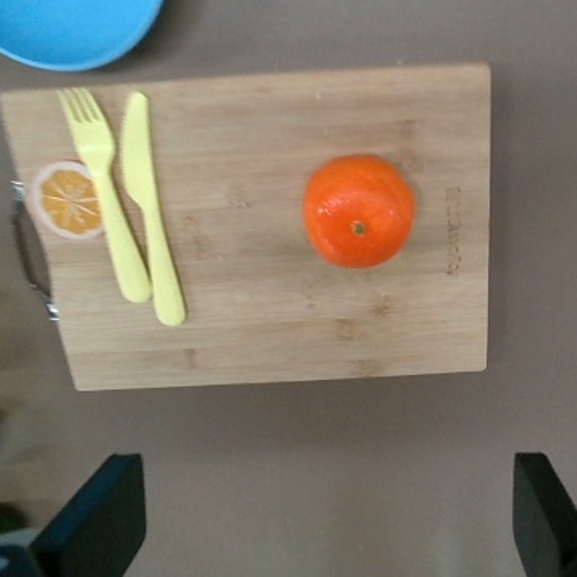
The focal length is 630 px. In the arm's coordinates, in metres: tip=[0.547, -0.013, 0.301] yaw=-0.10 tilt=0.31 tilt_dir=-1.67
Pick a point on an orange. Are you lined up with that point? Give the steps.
Orange: at (359, 202)
Spot straight below the gripper: (351, 180)
Error right in the picture: about 0.004 m
Error up in the picture: about -0.012 m
Picture right, in the arm's axes = (cos(yaw), sin(yaw)) = (cos(-0.10), sin(-0.10)) = (0.995, -0.100)
Picture up, in the arm's axes = (-sin(yaw), cos(yaw)) = (0.100, 0.995)
Move = error right * picture right + error up * picture up = 0.004 * (0.995, -0.100) + (-0.012) * (0.100, 0.995) = (0.003, -0.012) m
New position = tip + move = (0.547, -0.013) + (0.003, -0.012) = (0.550, -0.025) m
Distance to move = sqrt(0.003^2 + (-0.012)^2) = 0.012 m
Lined up (within 0.02 m)? 0.012 < 0.02, so yes
